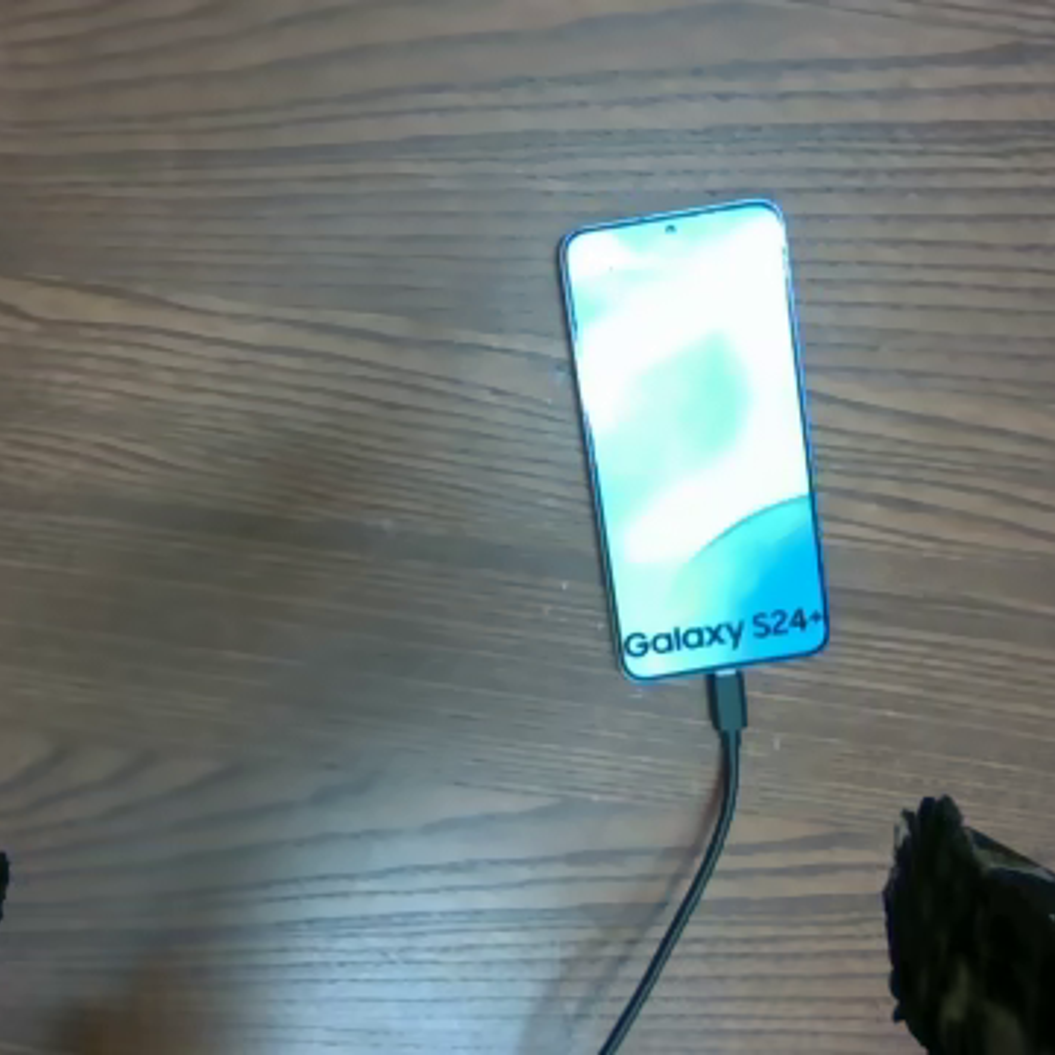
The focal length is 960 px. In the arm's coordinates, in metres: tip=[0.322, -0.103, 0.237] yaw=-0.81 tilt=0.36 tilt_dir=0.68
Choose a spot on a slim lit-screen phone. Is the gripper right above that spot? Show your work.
Slim lit-screen phone: pixel (690, 441)
Where the gripper would land: (433, 558)
Error right in the picture ≈ 0.087 m
Error up in the picture ≈ 0.043 m
Picture right, in the arm's axes = (cos(yaw), sin(yaw)) = (cos(-0.81), sin(-0.81)) = (0.689, -0.724)
Picture up, in the arm's axes = (-sin(yaw), cos(yaw)) = (0.724, 0.689)
Move = error right × picture right + error up × picture up = 0.087 × (0.689, -0.724) + 0.043 × (0.724, 0.689) = (0.091, -0.033) m
Target = tip + move = (0.322, -0.103) + (0.091, -0.033) = (0.413, -0.136) m
Length of the move = √(0.091² + (-0.033)²) = 0.097 m
Lined up (within 0.02 m)? 0.097 ≥ 0.02, so no
